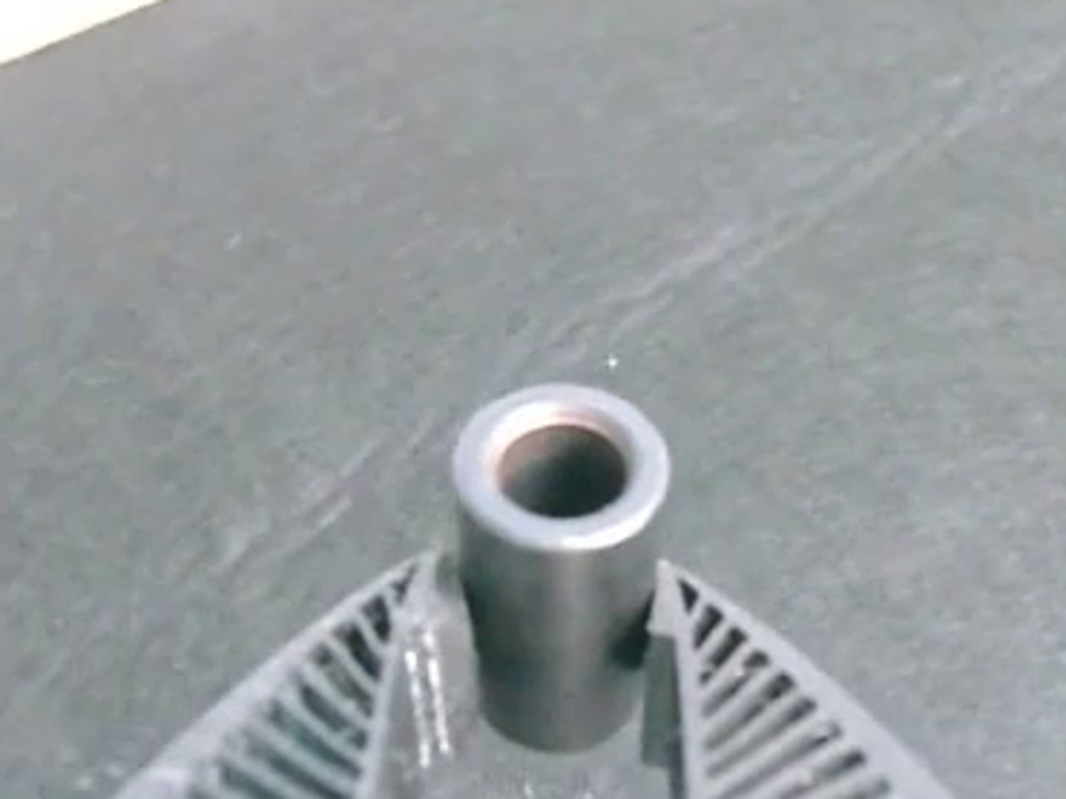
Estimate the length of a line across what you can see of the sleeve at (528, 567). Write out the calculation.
True size ≈ 1.8 cm
Edges: (458, 567), (656, 567)
Apparent size = 656 - 458 = 198 px
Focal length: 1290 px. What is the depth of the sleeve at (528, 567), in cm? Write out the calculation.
Depth = focal length × true size / apparent size = 1290 × 1.8 / 198 = 11.7 cm
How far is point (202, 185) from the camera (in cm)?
34.9
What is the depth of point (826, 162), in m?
0.343
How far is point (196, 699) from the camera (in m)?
0.258
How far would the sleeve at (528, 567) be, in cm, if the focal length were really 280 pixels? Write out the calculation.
Depth = focal length × true size / apparent size = 280 × 1.8 / 198 = 2.5 cm
